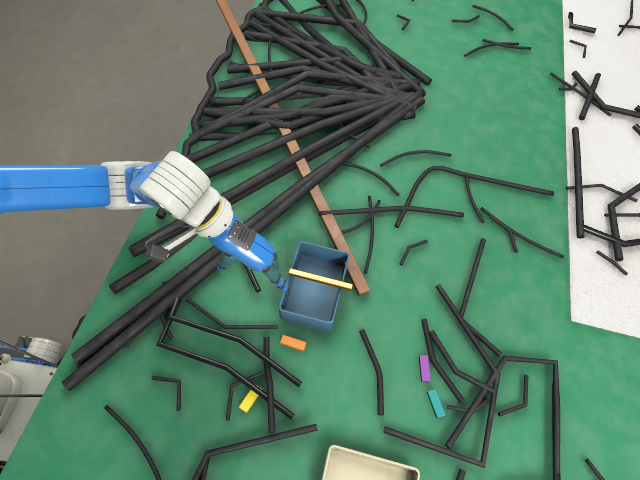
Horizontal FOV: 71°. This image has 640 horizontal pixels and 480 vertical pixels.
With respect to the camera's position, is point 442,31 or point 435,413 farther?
point 442,31

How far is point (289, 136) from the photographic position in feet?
3.626

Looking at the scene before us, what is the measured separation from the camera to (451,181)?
1.105 m

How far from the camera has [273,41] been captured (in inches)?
51.31

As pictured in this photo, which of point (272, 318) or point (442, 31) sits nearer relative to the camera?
point (272, 318)

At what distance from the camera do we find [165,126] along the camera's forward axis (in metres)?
2.114

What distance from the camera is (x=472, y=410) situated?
823 mm

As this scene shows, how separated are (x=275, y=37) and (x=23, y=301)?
1332mm

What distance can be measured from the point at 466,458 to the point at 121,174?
806 mm

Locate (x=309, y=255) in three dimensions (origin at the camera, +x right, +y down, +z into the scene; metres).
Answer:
(-0.023, 0.034, 0.975)

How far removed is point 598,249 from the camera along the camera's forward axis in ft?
3.369

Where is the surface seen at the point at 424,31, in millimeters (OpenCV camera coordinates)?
(324, -647, 1382)

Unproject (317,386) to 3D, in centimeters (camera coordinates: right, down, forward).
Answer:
(-0.5, 28.0, 85.0)

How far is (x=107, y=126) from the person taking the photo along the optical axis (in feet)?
6.874

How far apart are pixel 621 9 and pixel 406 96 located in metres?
0.903

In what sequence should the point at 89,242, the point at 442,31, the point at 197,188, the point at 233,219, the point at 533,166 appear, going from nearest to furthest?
the point at 197,188
the point at 233,219
the point at 533,166
the point at 442,31
the point at 89,242

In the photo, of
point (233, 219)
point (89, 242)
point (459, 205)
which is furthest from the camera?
point (89, 242)

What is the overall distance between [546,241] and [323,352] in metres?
0.585

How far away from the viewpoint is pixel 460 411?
2.721ft

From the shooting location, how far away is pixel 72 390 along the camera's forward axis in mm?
823

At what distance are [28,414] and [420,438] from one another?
3.356ft

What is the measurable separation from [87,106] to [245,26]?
122.3 cm

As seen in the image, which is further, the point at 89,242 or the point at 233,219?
the point at 89,242
